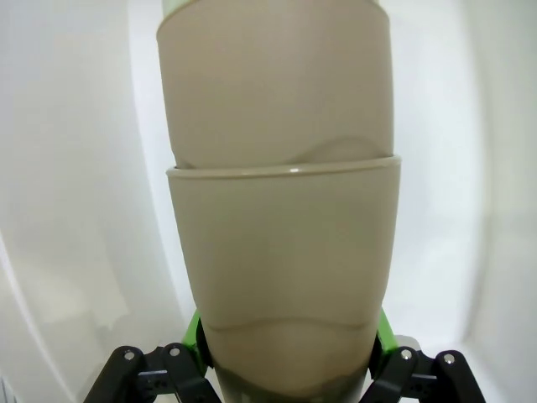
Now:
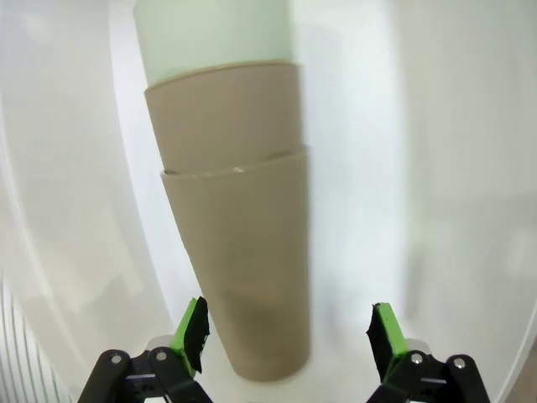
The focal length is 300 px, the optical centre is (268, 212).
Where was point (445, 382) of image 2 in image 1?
on the gripper
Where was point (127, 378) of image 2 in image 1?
on the gripper
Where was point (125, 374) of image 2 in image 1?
on the gripper
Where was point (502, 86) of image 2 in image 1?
out of view
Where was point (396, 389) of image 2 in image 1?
on the gripper
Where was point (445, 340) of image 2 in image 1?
[487, 355]
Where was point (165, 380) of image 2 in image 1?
on the gripper
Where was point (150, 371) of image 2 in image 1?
on the gripper
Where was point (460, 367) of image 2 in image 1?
on the gripper
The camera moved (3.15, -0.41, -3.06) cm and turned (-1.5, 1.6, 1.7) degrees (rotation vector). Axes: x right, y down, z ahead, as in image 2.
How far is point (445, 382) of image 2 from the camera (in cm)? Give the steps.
Same point in image 1: it moves with the camera, so can't triangulate
Depth ~ 7.5 cm
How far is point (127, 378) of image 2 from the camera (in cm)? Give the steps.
Same point in image 1: it moves with the camera, so can't triangulate
Depth ~ 7.9 cm
